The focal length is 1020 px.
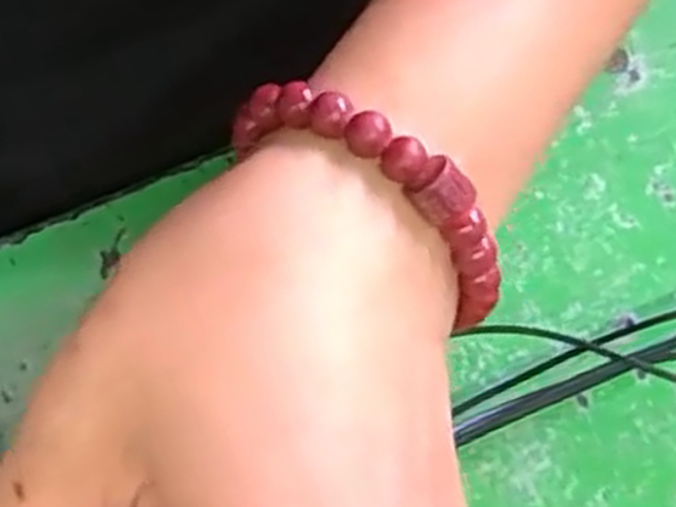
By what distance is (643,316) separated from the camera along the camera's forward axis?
274 mm

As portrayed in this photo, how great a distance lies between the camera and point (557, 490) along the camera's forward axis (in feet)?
0.861

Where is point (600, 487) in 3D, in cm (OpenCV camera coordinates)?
(6.6, 5.9, 26.3)

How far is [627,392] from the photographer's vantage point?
26.9 cm

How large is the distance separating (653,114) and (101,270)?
0.529 feet

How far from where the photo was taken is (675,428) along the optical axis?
266mm

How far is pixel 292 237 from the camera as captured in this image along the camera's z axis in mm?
169

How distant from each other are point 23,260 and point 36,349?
2.5cm

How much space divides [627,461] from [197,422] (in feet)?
0.481

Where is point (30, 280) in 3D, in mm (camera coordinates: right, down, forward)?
(-83, 7, 270)

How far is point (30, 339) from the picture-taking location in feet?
0.870

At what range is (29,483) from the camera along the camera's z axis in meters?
0.167

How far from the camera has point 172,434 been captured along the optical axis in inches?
6.20

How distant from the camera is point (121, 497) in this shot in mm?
167

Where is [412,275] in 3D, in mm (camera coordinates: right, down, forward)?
(13, 4, 180)
